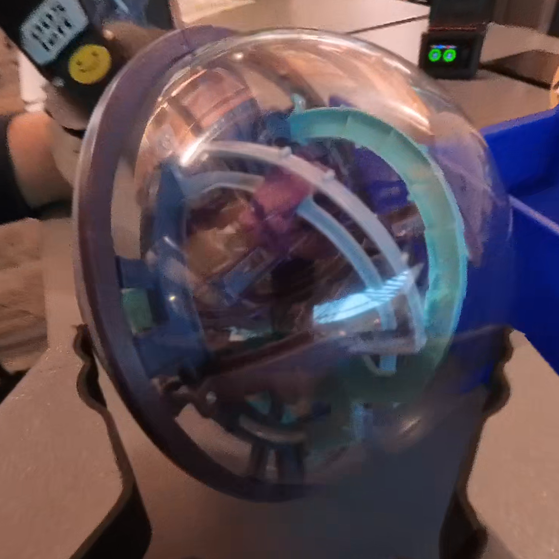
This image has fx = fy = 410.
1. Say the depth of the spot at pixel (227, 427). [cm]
The depth is 10.3 centimeters.
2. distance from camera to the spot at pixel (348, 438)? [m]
Somewhere near 0.107 meters.
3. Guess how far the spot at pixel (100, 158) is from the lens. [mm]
About 109 millimeters from the camera.
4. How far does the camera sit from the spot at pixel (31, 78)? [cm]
It's roughly 79.5 centimeters from the lens.
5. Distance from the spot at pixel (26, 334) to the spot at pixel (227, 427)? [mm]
roughly 1553 millimeters
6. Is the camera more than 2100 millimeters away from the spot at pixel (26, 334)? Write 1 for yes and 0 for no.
0
